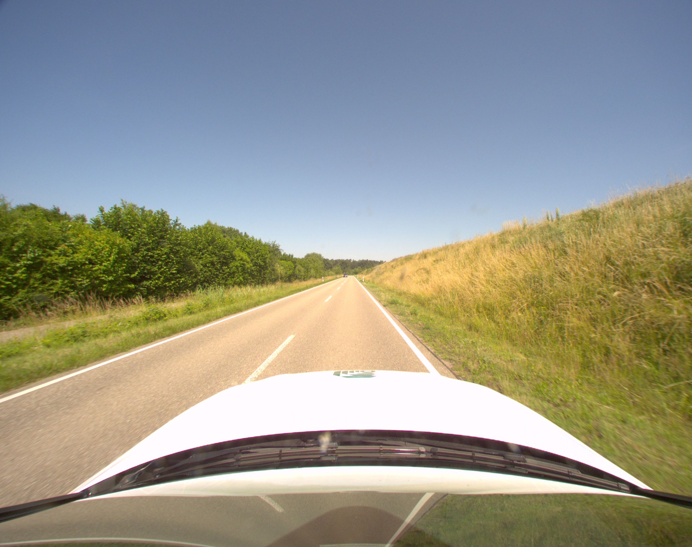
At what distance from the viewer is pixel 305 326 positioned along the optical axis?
7.53 meters

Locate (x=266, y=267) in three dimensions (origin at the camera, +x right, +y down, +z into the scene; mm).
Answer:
(-12022, -668, 36905)

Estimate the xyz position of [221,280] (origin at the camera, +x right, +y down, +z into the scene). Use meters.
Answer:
(-12.46, 0.78, 24.85)

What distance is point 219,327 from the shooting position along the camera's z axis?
24.8ft

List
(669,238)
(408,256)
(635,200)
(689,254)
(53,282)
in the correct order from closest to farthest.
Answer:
(689,254) → (669,238) → (635,200) → (53,282) → (408,256)

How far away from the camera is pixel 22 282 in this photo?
10.0 meters

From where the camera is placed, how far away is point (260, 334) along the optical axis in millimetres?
6545

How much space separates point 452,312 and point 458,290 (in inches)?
73.4

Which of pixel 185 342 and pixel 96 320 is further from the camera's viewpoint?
pixel 96 320

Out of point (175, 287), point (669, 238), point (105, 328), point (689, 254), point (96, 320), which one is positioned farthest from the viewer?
point (175, 287)

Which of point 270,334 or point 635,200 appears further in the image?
point 635,200

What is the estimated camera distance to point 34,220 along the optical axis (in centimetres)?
1081

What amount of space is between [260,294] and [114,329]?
1217cm

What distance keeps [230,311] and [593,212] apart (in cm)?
1566

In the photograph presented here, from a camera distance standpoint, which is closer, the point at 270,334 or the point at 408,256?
the point at 270,334

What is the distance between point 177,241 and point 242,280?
40.2 ft

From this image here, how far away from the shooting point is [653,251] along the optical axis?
232 inches

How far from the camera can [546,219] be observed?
15.7 metres

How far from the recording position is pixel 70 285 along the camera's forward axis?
11757 mm

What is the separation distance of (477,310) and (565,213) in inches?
346

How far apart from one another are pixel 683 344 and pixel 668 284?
3.16ft

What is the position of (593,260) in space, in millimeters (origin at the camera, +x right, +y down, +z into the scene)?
(6893, -318, 7351)

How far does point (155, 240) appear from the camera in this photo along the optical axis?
1651cm
